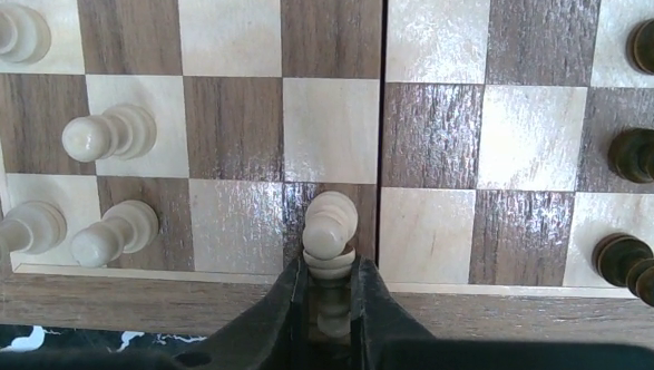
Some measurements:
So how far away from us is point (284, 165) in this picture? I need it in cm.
Maybe 14.8 cm.
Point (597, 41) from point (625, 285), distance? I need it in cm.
They're about 7.0 cm apart.
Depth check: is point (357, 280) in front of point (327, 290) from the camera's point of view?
Yes
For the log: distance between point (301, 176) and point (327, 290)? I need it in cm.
Just about 3.5 cm.
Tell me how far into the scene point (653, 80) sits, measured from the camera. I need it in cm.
I'd estimate 13.2 cm.
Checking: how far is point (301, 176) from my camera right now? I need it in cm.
It's about 14.8 cm away.
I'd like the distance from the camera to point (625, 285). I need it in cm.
Looks like 13.3 cm.
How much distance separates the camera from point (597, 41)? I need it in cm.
13.1 cm, roughly.
